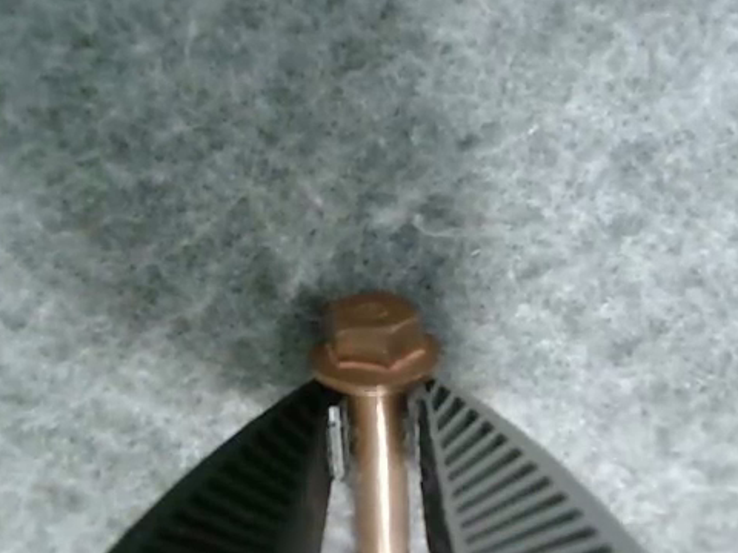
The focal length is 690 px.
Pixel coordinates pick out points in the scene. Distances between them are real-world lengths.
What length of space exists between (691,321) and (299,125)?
0.247ft

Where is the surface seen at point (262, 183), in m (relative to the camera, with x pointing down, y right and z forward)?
(-0.015, -0.017, 0.110)

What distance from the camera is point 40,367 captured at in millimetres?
116

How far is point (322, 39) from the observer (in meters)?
0.104

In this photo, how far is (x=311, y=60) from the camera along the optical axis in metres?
0.105

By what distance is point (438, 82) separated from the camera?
107 millimetres

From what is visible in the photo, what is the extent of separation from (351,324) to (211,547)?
0.121 feet

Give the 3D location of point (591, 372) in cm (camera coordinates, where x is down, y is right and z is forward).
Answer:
(1.7, 3.9, 12.1)

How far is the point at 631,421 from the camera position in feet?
0.408

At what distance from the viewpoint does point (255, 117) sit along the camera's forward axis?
0.107 metres

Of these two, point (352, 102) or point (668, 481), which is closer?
point (352, 102)

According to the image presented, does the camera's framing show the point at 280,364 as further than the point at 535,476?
Yes

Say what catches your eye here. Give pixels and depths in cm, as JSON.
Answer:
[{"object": "copper-coloured bolt", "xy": [374, 363], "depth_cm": 10.7}, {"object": "grey worktop", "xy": [648, 148], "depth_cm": 11.1}]

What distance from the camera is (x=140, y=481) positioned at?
0.401 ft

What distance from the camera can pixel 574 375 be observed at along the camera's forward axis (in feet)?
0.397

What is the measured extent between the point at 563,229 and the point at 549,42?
3.0 centimetres

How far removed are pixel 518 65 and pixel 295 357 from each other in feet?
0.195
